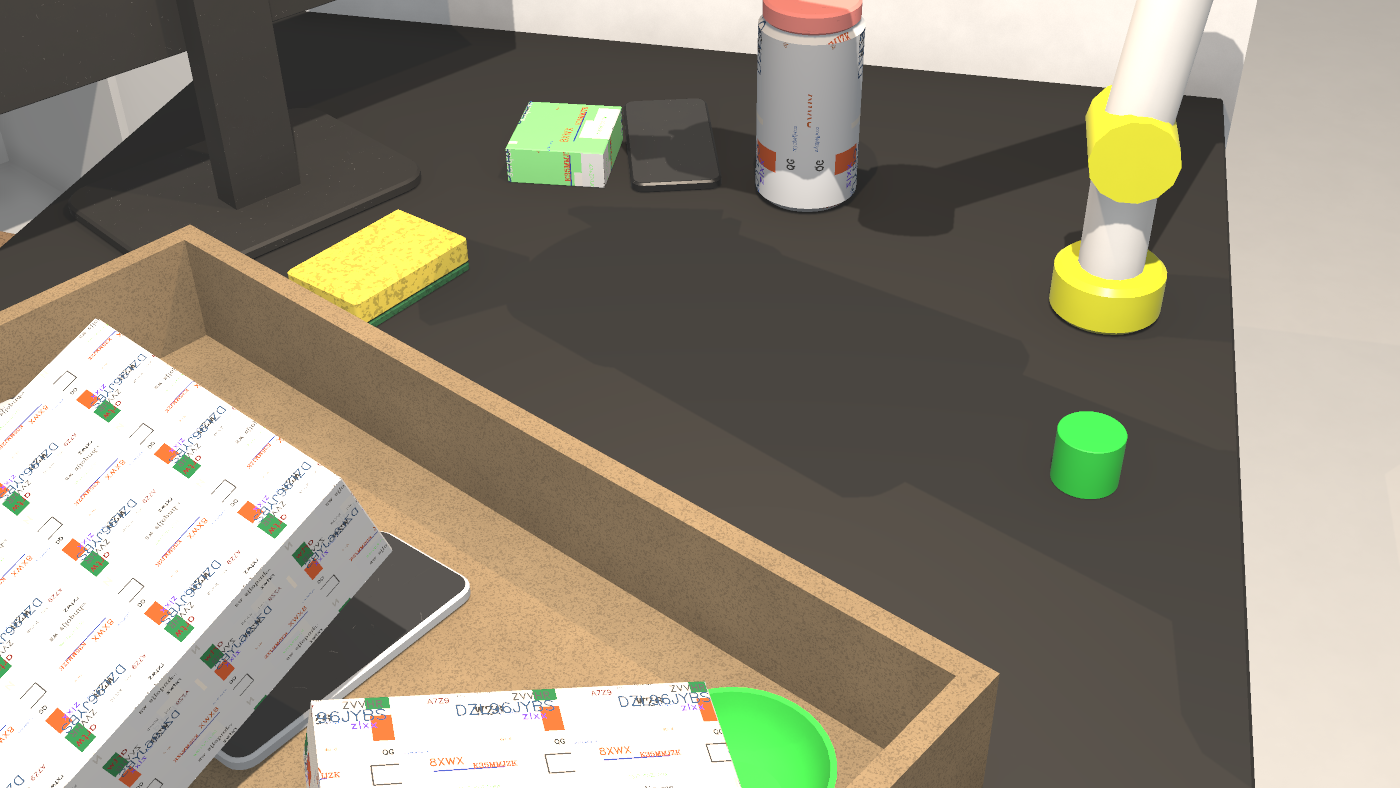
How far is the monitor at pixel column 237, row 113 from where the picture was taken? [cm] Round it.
~112 cm.
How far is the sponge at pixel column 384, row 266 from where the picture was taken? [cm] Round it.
~106 cm.
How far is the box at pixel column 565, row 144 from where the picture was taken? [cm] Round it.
~119 cm.
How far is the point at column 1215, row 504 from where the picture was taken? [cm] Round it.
~90 cm.
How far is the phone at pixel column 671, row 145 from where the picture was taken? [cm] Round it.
~123 cm.
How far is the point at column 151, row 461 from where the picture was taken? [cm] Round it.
~71 cm.
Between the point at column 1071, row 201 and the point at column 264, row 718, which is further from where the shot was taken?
The point at column 1071, row 201.
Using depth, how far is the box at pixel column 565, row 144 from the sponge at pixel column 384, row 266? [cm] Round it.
~20 cm.
